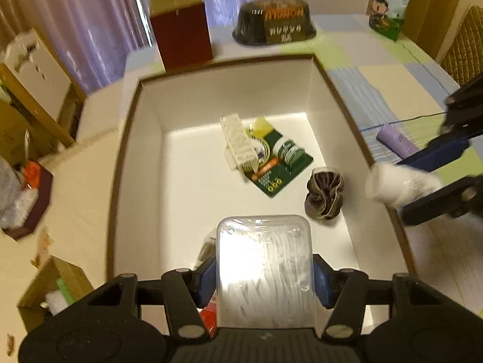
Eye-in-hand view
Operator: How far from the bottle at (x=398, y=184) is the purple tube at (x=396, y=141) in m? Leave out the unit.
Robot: 0.270
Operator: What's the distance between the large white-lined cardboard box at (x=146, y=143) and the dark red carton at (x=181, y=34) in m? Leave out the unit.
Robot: 0.263
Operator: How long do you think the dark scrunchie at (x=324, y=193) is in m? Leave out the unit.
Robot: 0.060
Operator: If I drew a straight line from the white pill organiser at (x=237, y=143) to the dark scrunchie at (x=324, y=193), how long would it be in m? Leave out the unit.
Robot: 0.126
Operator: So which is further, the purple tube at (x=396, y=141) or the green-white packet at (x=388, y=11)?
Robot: green-white packet
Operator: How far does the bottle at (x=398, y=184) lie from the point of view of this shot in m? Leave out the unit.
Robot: 0.127
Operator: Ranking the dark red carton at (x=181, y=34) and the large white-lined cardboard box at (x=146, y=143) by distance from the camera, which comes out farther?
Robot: dark red carton
